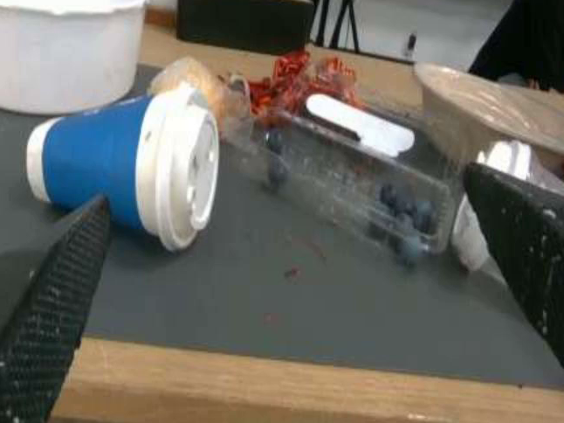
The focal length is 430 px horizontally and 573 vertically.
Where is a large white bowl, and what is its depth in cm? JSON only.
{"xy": [44, 26], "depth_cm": 38.3}
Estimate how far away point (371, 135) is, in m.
0.462
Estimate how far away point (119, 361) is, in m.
0.233
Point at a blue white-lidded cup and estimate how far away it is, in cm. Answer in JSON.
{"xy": [143, 150], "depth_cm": 26.2}
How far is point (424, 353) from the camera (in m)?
0.272
